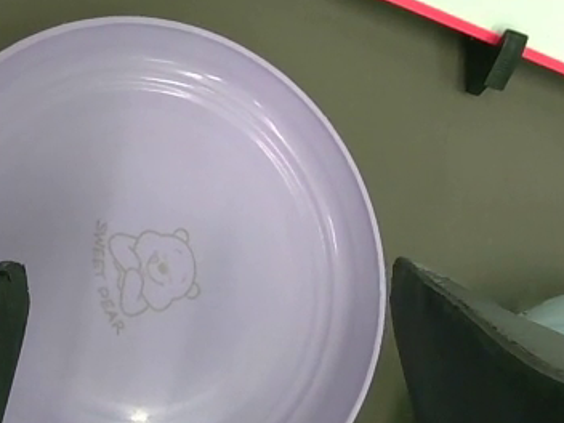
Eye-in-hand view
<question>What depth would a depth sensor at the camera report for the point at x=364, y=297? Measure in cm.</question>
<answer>The range from the camera to the point at x=364, y=297 is 28.5 centimetres.</answer>
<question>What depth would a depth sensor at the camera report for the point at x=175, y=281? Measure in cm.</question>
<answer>The range from the camera to the point at x=175, y=281 is 26.9 centimetres.</answer>
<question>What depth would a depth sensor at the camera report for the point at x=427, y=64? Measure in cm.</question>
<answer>The range from the camera to the point at x=427, y=64 is 36.0 centimetres.</answer>
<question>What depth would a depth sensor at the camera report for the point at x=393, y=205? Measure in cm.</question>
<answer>The range from the camera to the point at x=393, y=205 is 33.5 centimetres.</answer>
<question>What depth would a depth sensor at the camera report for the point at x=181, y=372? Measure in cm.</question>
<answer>The range from the camera to the point at x=181, y=372 is 26.4 centimetres.</answer>
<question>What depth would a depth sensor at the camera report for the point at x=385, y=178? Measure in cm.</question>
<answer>The range from the camera to the point at x=385, y=178 is 33.5 centimetres.</answer>
